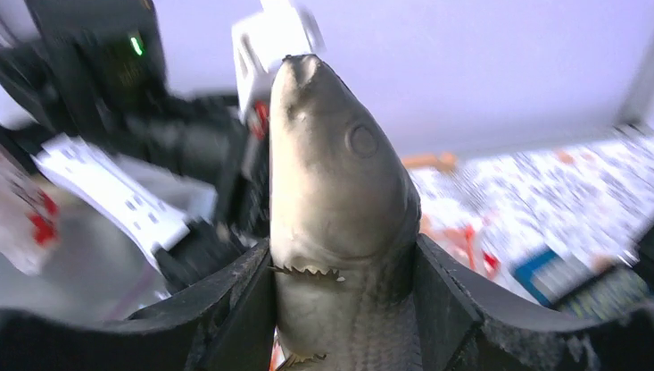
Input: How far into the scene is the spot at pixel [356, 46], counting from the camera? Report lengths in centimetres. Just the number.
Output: 61.6
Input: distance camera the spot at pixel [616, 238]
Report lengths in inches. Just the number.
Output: 20.6
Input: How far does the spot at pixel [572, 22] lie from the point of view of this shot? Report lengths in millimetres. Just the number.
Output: 604
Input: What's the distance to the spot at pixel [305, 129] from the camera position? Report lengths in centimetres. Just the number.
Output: 10.1
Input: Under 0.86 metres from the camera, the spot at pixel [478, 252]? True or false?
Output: True
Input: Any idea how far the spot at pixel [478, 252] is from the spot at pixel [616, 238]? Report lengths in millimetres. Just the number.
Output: 198
